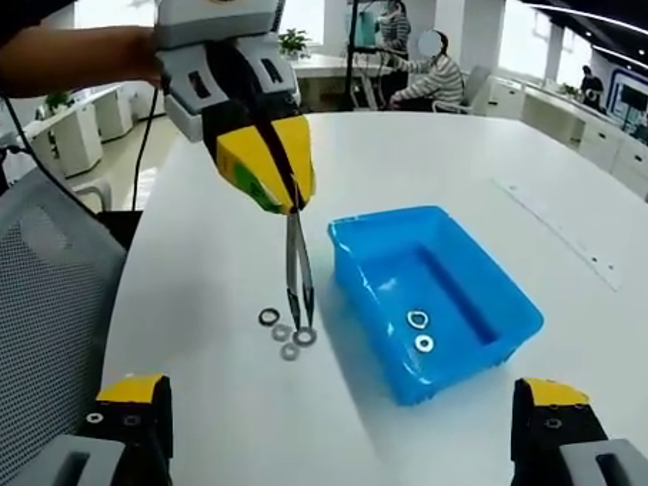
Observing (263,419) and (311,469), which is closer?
(311,469)

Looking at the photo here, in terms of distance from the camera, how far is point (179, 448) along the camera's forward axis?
0.506 ft

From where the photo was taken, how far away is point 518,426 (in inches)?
2.81

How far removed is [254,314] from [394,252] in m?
0.15

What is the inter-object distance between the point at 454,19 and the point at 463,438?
4475mm

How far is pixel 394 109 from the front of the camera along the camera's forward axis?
2027mm

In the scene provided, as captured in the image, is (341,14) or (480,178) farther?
(341,14)

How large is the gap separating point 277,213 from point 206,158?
459 millimetres

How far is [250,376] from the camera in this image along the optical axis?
0.675 feet

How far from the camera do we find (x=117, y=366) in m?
0.20

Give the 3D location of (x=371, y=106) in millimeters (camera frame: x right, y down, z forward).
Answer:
(370, -1106, 2230)

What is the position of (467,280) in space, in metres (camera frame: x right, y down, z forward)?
(0.133, 0.035, 0.257)

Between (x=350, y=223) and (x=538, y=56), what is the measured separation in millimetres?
5994

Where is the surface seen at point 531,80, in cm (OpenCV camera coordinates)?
(360.7, -293.3, 382.1)

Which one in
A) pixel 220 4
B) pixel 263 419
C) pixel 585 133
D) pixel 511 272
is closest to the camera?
pixel 220 4

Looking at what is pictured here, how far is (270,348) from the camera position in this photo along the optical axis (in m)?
0.23

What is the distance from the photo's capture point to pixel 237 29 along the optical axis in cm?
15.1

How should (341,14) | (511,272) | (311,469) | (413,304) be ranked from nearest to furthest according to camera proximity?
1. (311,469)
2. (413,304)
3. (511,272)
4. (341,14)

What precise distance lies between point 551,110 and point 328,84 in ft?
7.51

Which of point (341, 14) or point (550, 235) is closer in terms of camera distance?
point (550, 235)

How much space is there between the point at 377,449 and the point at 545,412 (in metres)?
0.13

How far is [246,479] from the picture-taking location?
143mm

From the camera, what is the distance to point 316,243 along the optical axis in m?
0.33
